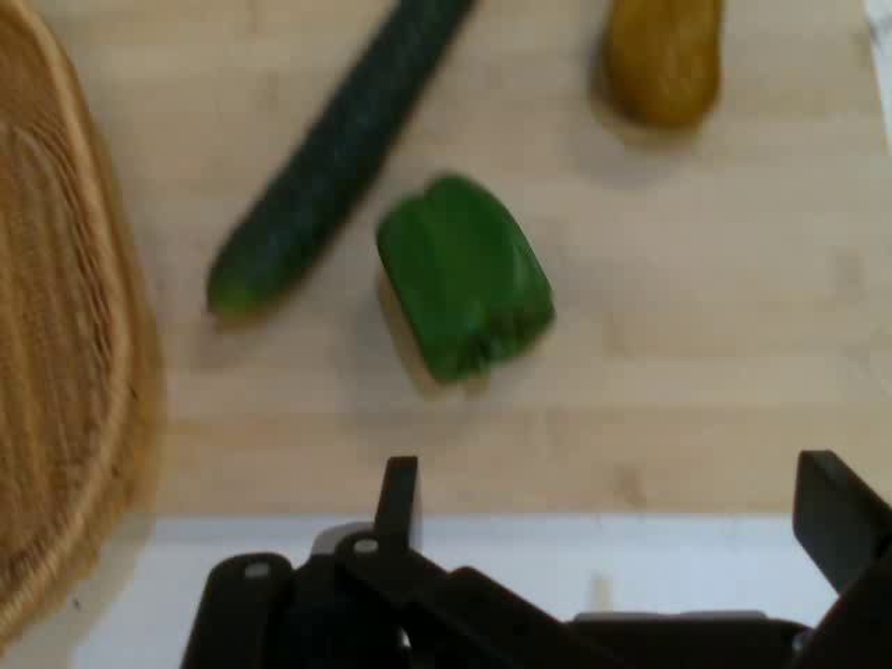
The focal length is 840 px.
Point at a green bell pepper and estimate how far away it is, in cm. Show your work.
Location: (471, 286)
Opposite edges: (422, 194), (505, 359)
Apparent size = sqrt((505 - 422)^2 + (359 - 194)^2) = 185 px
Physical size: about 8.2 cm
Distance from the camera = focal length * physical size / apparent size = 840 * 8.2 / 185 = 37.2 cm
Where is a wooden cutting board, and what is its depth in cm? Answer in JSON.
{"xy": [717, 261], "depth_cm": 41.0}
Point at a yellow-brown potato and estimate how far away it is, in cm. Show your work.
Location: (661, 48)
Opposite edges: (605, 64), (719, 64)
Apparent size = 719 - 605 = 114 px
Physical size: about 5.2 cm
Distance from the camera = focal length * physical size / apparent size = 840 * 5.2 / 114 = 38.3 cm
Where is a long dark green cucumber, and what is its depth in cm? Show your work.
Location: (304, 205)
Opposite edges: (309, 131), (372, 176)
Apparent size = sqrt((372 - 309)^2 + (176 - 131)^2) = 77 px
Physical size: about 3.7 cm
Distance from the camera = focal length * physical size / apparent size = 840 * 3.7 / 77 = 40.4 cm
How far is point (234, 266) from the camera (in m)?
0.396
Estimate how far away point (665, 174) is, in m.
0.426
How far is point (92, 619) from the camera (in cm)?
40.2
